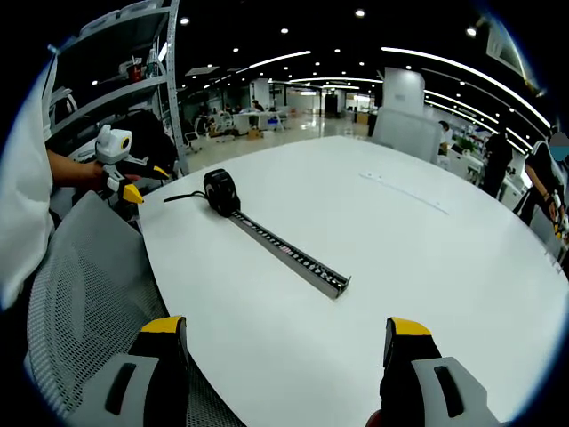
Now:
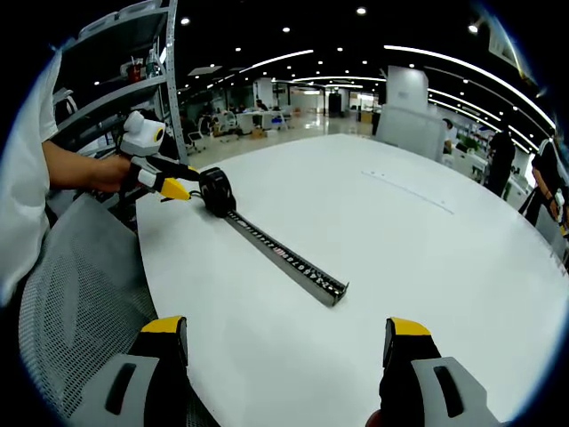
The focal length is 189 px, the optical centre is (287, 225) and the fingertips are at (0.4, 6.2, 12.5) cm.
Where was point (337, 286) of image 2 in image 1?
[340, 279]
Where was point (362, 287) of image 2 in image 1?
[362, 281]
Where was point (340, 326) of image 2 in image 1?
[342, 318]
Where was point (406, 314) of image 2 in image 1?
[406, 314]
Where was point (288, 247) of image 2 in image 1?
[293, 245]
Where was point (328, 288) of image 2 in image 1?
[332, 282]
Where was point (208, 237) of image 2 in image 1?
[213, 236]
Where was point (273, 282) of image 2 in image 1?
[277, 278]
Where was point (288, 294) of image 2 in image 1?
[294, 288]
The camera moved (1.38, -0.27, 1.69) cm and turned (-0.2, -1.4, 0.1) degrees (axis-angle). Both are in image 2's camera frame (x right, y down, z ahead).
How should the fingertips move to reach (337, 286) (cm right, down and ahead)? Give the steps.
Match in image 1: (340, 279)
Lens distortion: small
Without the rotation = (340, 279) rotated by (0.2, 1.4, -0.1) degrees = (345, 279)
Parallax in x = 345 - 337 = 8 px, too small to triangulate
Depth by eye ≈ 20.0 cm
Right of the camera ≈ 5.7 cm
Down from the camera ≈ 6.8 cm
From the fingertips = (right, down, depth) - fingertips = (5.7, 6.8, 20.0) - (0.4, 6.2, 12.5) = (5.3, 0.6, 7.5) cm
Is that point where the fingertips would close? no
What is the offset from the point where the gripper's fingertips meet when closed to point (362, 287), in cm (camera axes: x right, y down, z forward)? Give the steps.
Match in image 1: (362, 281)
Lens distortion: small
Without the rotation = (362, 281) rotated by (0.2, 1.4, -0.1) degrees = (367, 281)
Parallax in y = 281 - 287 = -6 px, too small to triangulate
Depth by eye ≈ 20.3 cm
Right of the camera ≈ 8.9 cm
Down from the camera ≈ 7.4 cm
From the fingertips = (right, down, depth) - fingertips = (8.9, 7.4, 20.3) - (0.4, 6.2, 12.5) = (8.5, 1.2, 7.8) cm
Is that point where the fingertips would close? no
